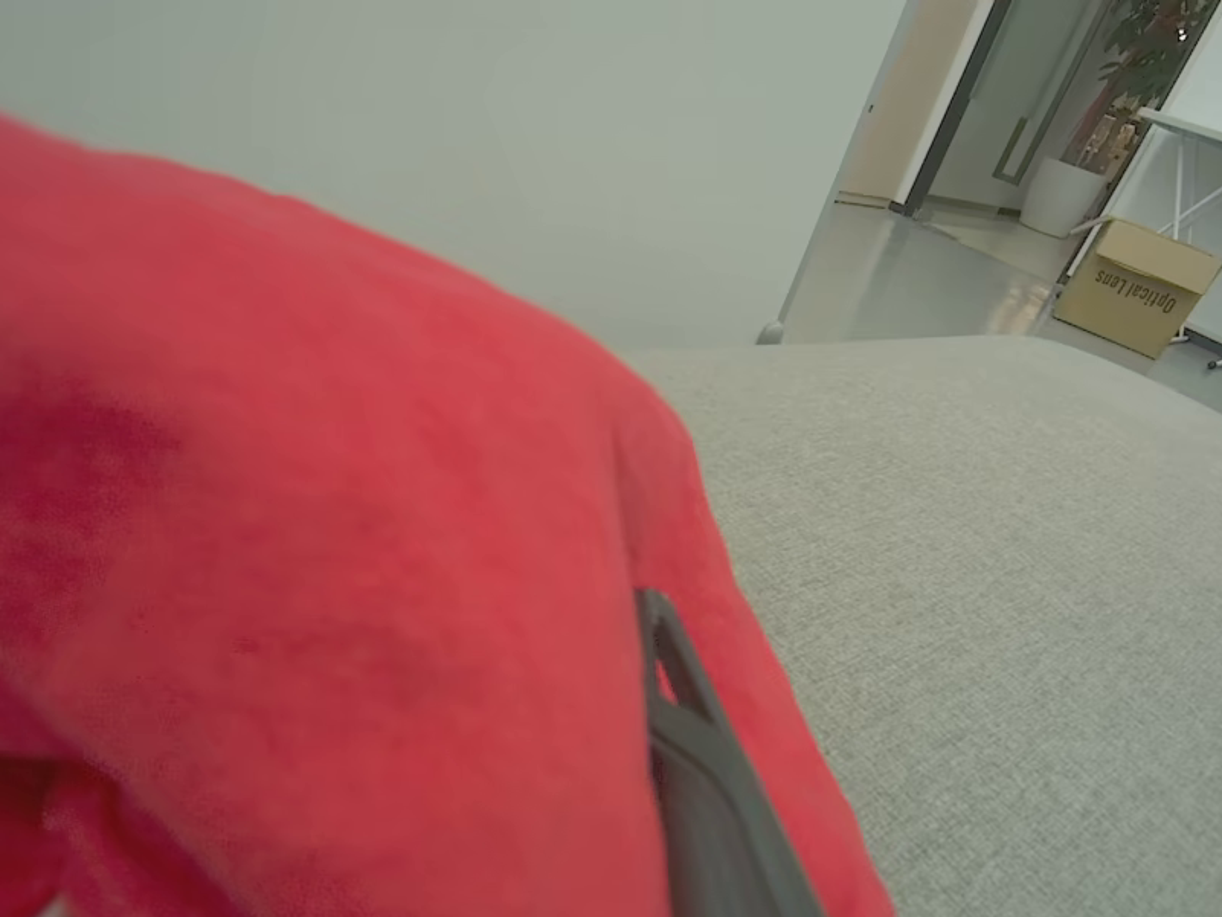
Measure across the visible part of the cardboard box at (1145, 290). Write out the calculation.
True size ~ 36.5 cm
Edge pixels: (1080, 264), (1192, 310)
Size in pixels = sqrt((1192 - 1080)**2 + (310 - 264)**2) = 121 px
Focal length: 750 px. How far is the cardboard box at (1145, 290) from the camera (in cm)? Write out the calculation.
Distance = focal length * true size / size in pixels = 750 * 36.5 / 121 = 226.2 cm
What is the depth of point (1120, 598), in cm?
32.0
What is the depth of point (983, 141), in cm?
377.5
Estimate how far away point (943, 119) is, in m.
3.565
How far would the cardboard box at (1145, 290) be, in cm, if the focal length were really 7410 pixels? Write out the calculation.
Distance = focal length * true size / size in pixels = 7410 * 36.5 / 121 = 2235.2 cm
